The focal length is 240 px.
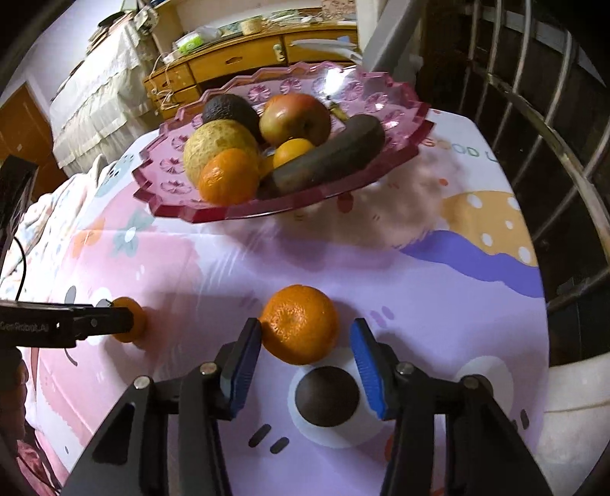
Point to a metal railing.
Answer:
(551, 135)

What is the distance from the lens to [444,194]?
183mm

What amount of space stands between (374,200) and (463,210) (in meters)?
0.09

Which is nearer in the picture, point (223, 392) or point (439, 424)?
point (223, 392)

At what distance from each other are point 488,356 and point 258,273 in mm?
183

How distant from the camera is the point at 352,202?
7.50 inches

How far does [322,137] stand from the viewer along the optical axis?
0.612 ft

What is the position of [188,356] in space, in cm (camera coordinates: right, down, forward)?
(-8.8, 7.0, 14.8)

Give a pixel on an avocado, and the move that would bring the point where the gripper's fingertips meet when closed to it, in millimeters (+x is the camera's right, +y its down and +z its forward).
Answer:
(229, 111), offset (-78, -188, 59)

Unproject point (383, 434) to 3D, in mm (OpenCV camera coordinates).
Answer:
(47, 106, 109)

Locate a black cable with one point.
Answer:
[24, 266]

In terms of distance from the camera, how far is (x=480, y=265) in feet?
0.48

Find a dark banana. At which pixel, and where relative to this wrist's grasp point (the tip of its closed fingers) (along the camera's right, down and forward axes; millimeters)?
(332, 157), offset (15, -102, 6)

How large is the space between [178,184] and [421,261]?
0.689 ft

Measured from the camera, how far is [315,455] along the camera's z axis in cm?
10.8

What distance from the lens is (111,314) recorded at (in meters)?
0.12

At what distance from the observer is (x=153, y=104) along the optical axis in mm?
927

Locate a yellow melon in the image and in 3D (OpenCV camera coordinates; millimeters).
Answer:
[219, 143], at (-62, -85, 143)

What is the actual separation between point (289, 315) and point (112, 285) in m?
0.22

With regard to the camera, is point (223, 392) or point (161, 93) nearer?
point (223, 392)

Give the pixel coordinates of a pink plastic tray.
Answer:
(183, 208)

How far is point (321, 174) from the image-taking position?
0.13 m

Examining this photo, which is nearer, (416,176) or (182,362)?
(182,362)
